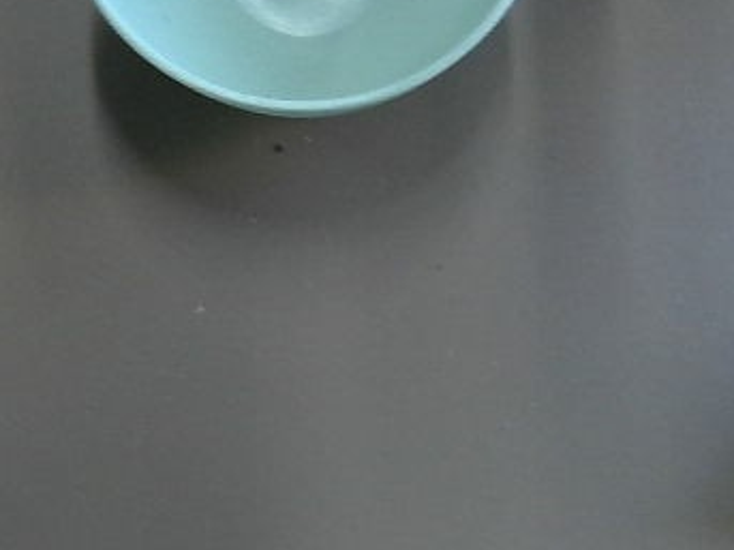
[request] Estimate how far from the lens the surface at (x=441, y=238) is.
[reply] About 32 cm.
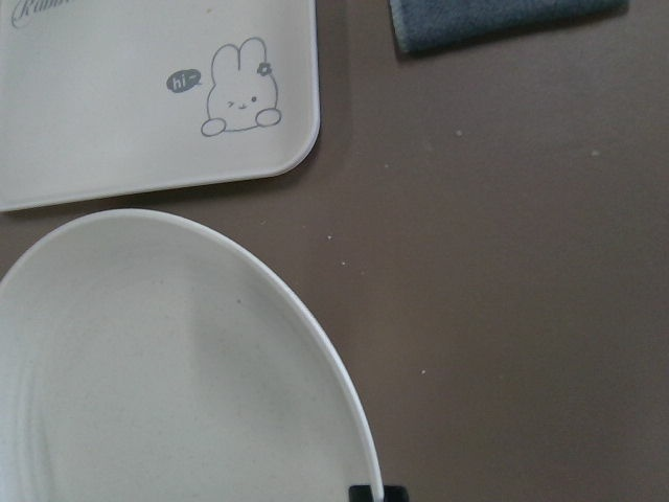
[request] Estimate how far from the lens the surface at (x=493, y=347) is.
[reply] About 26 cm.
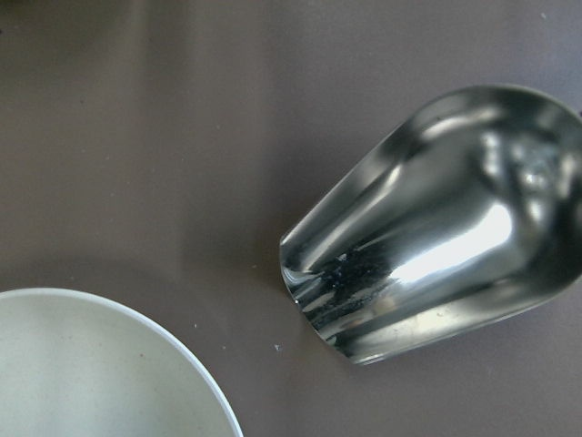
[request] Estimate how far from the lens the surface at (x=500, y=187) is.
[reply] About 20 cm.
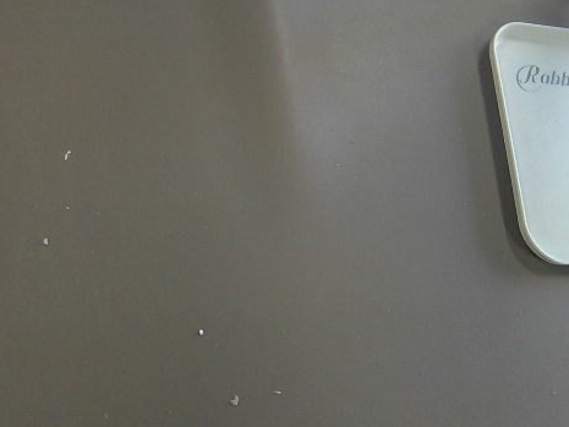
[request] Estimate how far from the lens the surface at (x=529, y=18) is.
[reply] About 52 cm.
